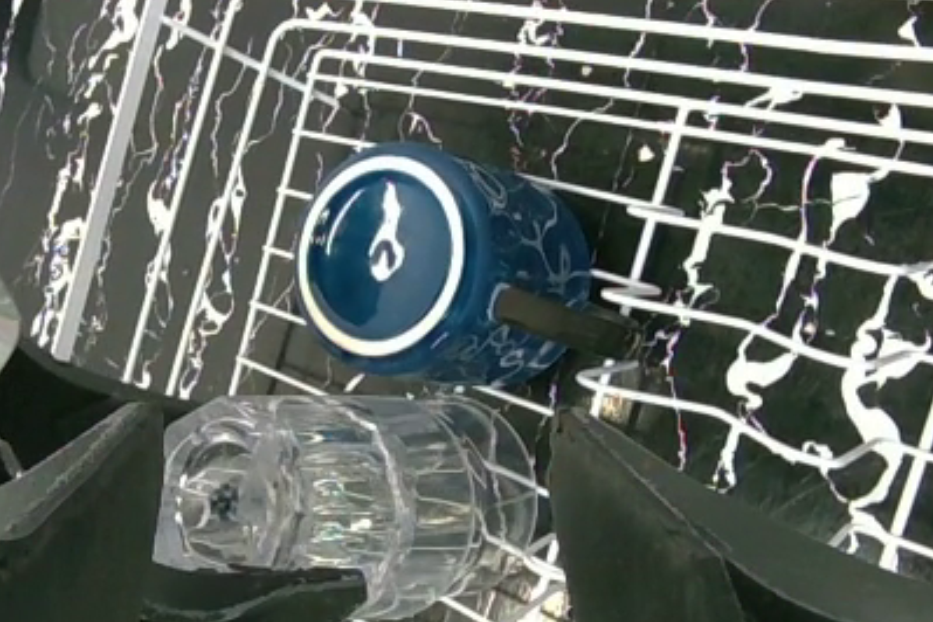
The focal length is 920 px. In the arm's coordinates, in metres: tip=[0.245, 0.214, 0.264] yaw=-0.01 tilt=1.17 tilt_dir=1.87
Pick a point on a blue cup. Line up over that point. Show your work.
Blue cup: pixel (440, 267)
Spot straight below the gripper: (735, 468)
Error right in the picture ≈ -0.061 m
Error up in the picture ≈ 0.064 m
Picture right, in the arm's axes = (cos(yaw), sin(yaw)) = (cos(-0.01), sin(-0.01)) = (1.000, -0.010)
Picture up, in the arm's axes = (-sin(yaw), cos(yaw)) = (0.010, 1.000)
Move = error right · picture right + error up · picture up = -0.061 · (1.000, -0.010) + 0.064 · (0.010, 1.000) = (-0.060, 0.065) m
Target = tip + move = (0.245, 0.214) + (-0.060, 0.065) = (0.185, 0.279) m
Length of the move = √((-0.060)² + 0.065²) = 0.088 m
Already lined up (within 0.02 m)? 0.088 ≥ 0.02, so no
